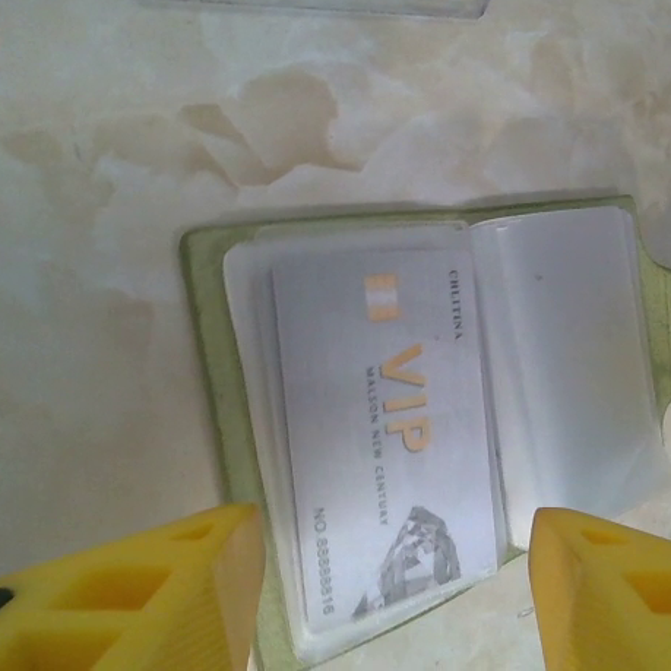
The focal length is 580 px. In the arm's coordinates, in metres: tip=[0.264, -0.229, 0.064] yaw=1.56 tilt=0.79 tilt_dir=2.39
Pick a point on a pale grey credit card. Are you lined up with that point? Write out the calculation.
Pale grey credit card: pixel (380, 424)
Going straight down, the gripper lands at: (287, 492)
Gap right in the image ≈ 0.024 m
Gap up in the image ≈ 0.015 m
Image right, in the arm's axes = (cos(yaw), sin(yaw)) = (cos(1.56), sin(1.56)) = (0.011, 1.000)
Image up, in the arm's axes = (-sin(yaw), cos(yaw)) = (-1.000, 0.011)
Move = gap right * image right + gap up * image up = 0.024 * (0.011, 1.000) + 0.015 * (-1.000, 0.011) = (-0.015, 0.024) m
Goal = tip + move = (0.264, -0.229) + (-0.015, 0.024) = (0.249, -0.205) m
Distance to move = sqrt((-0.015)^2 + 0.024^2) = 0.028 m
Lined up (within 0.02 m)? 0.028 >= 0.02, so no
